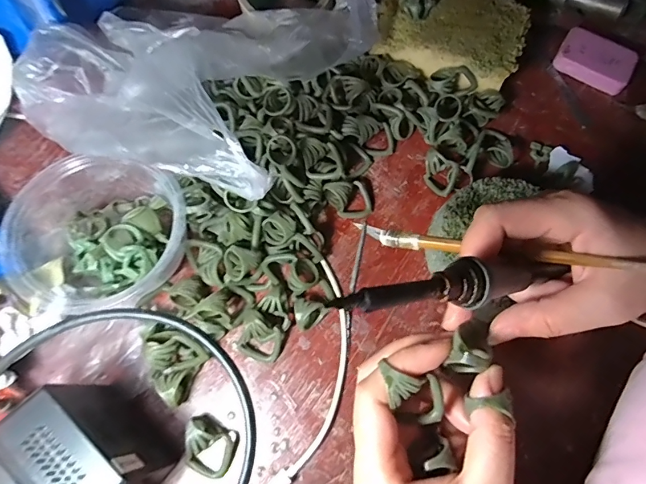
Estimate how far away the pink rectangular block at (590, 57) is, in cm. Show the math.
Opposite edges: (560, 45), (631, 78)
True span: about 7.6 cm
Apparent span = sqrt((631 - 560)^2 + (78 - 45)^2) = 78 px
Focal length: about 430 px
Depth = focal length * true span / apparent span = 430 * 7.6 / 78 = 41.9 cm
